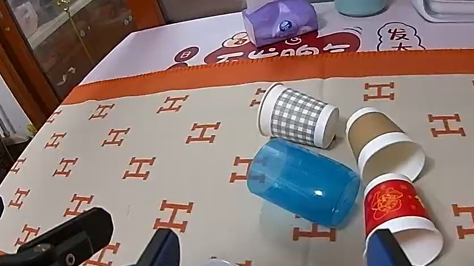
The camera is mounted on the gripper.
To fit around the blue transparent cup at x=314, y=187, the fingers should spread 6.5 cm.
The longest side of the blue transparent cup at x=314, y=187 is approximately 11.2 cm.
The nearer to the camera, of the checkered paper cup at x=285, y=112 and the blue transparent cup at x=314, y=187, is the blue transparent cup.
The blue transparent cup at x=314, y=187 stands 6.1 cm high.
